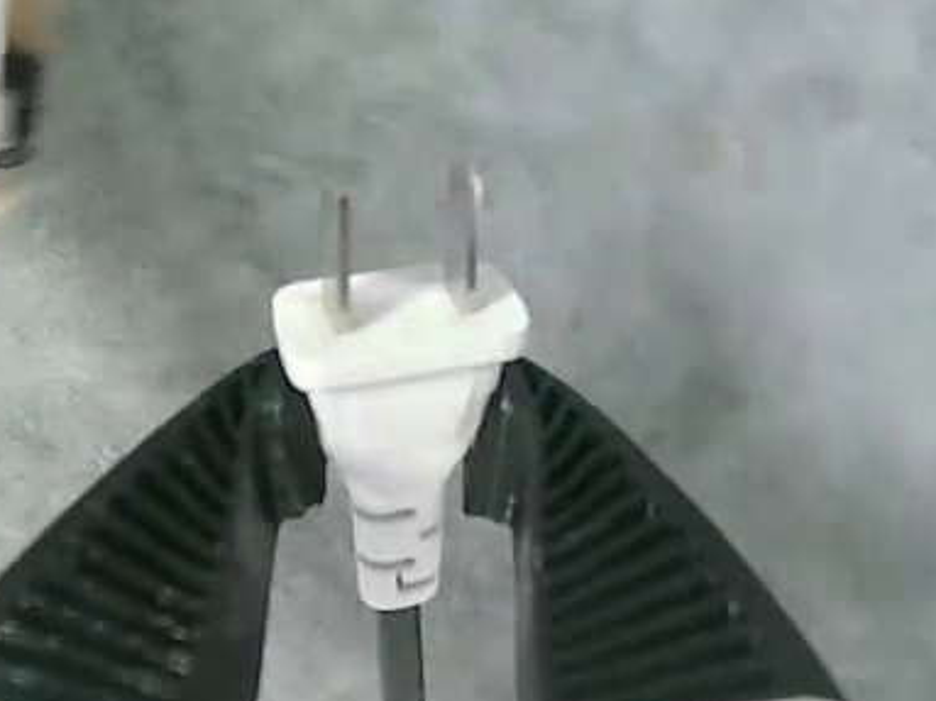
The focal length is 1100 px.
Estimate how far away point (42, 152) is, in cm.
20.6
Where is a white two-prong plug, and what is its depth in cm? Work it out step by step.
Location: (394, 355)
Edge pixels: (319, 420), (519, 353)
Size in pixels = sqrt((519 - 319)^2 + (420 - 353)^2) = 211 px
Actual size ≈ 2.3 cm
Distance from the camera = focal length * actual size / size in pixels = 1100 * 2.3 / 211 = 12.0 cm
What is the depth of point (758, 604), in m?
0.090
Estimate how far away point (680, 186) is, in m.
0.166
